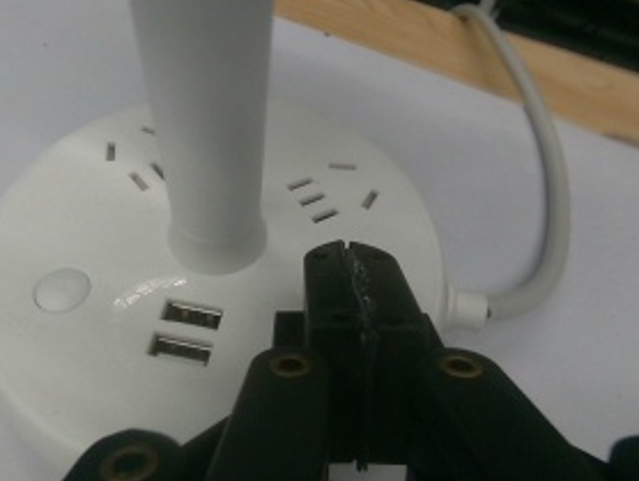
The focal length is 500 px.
What's the camera depth reading for the round button?
Answer: Somewhere near 11.4 centimeters.
How wide do my fingers need to spread to hold the round button?
Answer: Somewhere near 1.2 centimeters.
